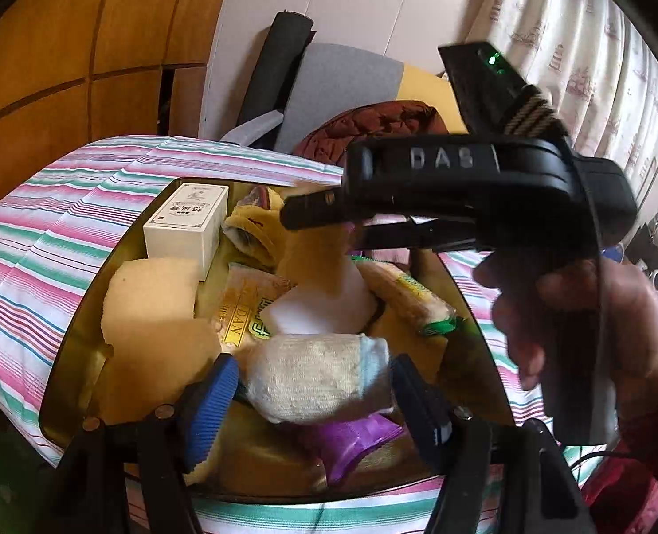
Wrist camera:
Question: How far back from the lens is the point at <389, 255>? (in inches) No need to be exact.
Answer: It's 11 inches away.

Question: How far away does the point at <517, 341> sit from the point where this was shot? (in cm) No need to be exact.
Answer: The point at <517, 341> sits about 10 centimeters away.

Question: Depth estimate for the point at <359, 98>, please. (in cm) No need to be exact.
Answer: Somewhere near 85 centimeters.

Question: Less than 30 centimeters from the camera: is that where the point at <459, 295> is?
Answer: Yes

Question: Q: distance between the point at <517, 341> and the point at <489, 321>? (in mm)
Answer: Approximately 217 millimeters.

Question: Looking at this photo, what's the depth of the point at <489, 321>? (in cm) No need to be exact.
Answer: It's about 28 centimeters away.

